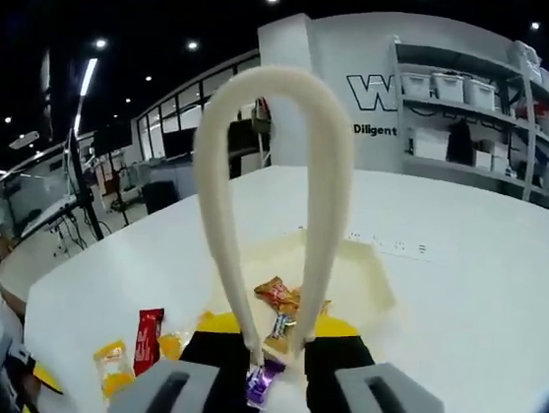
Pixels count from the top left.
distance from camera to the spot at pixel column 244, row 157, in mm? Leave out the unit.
2392
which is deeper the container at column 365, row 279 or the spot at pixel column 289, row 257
spot at pixel column 289, row 257
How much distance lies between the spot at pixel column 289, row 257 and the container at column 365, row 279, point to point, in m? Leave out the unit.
0.12
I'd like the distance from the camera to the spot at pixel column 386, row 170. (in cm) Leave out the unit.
220
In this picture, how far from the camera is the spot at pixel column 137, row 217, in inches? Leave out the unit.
113
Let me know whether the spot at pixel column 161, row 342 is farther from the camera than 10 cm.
Yes
